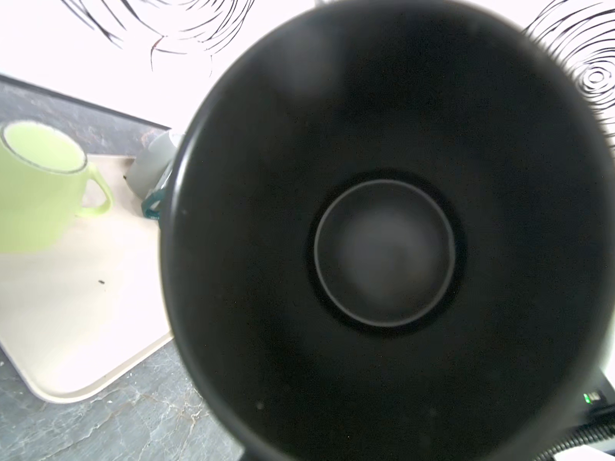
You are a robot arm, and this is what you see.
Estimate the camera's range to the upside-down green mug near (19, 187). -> Around 22.9 cm
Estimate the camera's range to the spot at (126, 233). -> Around 36.9 cm
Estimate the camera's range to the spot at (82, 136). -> Around 40.7 cm
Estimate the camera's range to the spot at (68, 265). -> Around 29.8 cm
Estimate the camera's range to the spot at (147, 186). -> Around 40.5 cm
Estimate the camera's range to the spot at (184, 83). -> Around 55.9 cm
